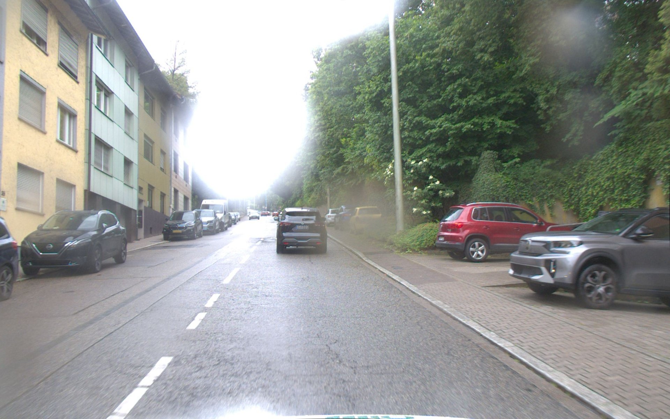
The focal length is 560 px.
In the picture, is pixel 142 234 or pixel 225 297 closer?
pixel 225 297

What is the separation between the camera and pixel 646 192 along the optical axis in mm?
16577

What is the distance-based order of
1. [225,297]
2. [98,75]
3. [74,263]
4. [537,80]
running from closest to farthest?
[225,297] → [74,263] → [537,80] → [98,75]

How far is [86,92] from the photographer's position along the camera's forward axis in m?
23.7

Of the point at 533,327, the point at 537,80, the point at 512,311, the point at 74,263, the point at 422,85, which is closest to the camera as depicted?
the point at 533,327

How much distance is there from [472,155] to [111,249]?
13.3 meters

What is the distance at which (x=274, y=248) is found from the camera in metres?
22.9

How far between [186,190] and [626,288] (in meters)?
42.2

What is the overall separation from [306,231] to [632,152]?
10511 millimetres

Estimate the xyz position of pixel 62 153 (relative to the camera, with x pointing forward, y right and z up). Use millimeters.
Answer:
(21199, -10442, 1882)

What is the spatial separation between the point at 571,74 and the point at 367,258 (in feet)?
30.5

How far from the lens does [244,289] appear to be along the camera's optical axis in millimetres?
11097

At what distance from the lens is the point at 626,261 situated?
8611 millimetres

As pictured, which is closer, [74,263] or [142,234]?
[74,263]

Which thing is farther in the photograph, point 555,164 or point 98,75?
point 98,75

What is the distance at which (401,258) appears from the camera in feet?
58.6

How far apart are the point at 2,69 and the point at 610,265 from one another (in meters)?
17.0

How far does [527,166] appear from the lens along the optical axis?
20341 mm

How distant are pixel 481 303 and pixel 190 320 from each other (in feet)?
15.2

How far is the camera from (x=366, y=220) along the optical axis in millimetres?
30603

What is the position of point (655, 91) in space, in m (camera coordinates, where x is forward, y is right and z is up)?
(15.25, 8.52, 2.95)

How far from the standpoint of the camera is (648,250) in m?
8.72

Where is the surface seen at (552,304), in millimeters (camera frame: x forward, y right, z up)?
(8969, 3381, -1498)
